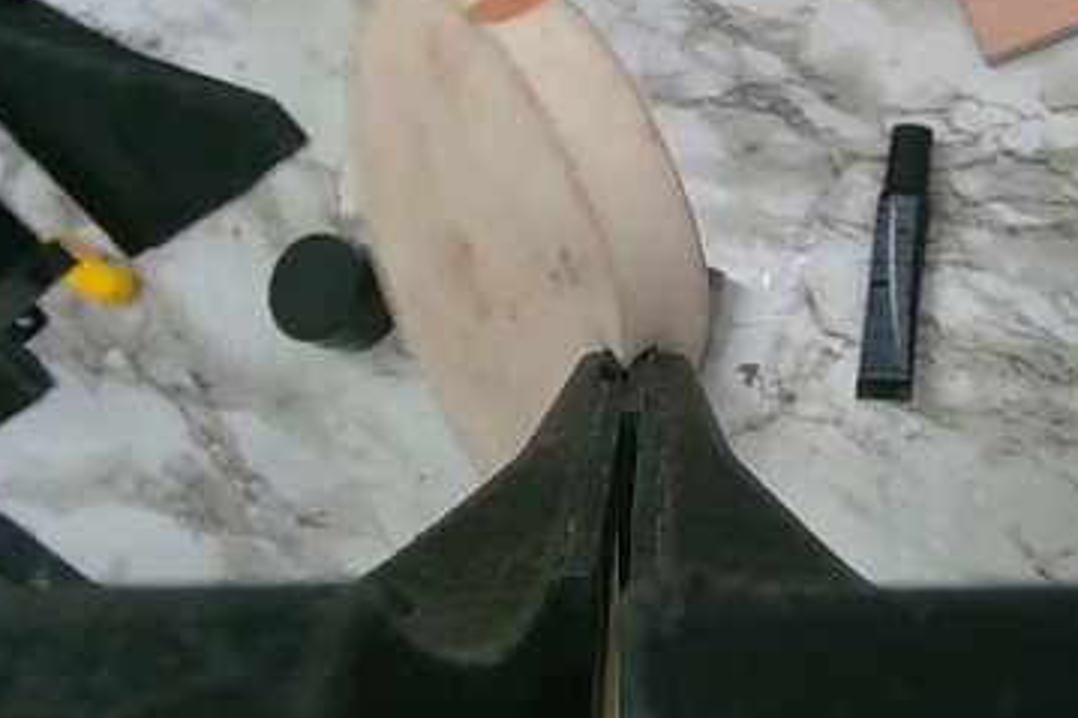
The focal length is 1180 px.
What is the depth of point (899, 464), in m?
0.410
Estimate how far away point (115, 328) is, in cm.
55.1
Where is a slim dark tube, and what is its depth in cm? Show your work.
Pixel: (887, 355)
Opposite edges: (883, 397), (913, 125)
Apparent span = √((913 − 883)² + (397 − 125)²) = 274 px
Physical span ≈ 9.6 cm
Distance = focal length × physical span ÷ apparent span = 1180 × 9.6 ÷ 274 = 41.3 cm
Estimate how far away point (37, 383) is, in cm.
18.6
